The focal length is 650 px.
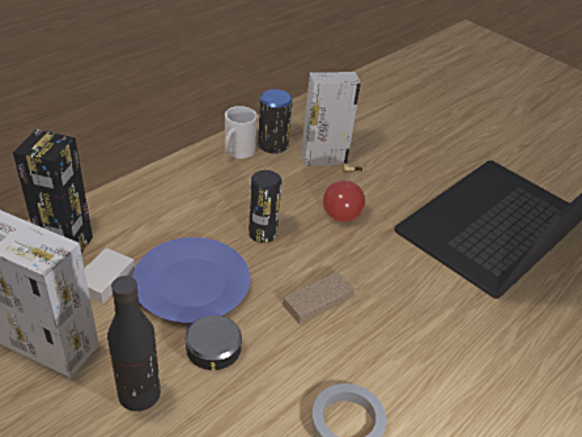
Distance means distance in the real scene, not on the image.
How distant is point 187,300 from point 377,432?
376 millimetres

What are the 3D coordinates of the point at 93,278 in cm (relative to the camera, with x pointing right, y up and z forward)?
(-32.0, -9.7, 105.7)

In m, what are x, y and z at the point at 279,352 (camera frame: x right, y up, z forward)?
(-0.018, -0.209, 1.009)

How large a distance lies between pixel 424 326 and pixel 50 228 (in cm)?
63.7

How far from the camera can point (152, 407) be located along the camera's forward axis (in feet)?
3.02

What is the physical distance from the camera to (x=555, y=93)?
1.70 metres

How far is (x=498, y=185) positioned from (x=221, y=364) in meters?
0.73

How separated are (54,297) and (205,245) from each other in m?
0.36

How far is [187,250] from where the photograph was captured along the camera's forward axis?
1146 millimetres

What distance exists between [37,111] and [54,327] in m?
2.07

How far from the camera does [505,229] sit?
125.3 centimetres

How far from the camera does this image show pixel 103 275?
1.06m

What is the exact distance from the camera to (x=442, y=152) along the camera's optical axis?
4.771ft

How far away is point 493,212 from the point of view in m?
1.29

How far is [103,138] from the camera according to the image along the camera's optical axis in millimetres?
2621

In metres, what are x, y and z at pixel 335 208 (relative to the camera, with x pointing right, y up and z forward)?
(0.083, 0.018, 1.207)

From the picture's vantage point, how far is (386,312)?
1088 mm
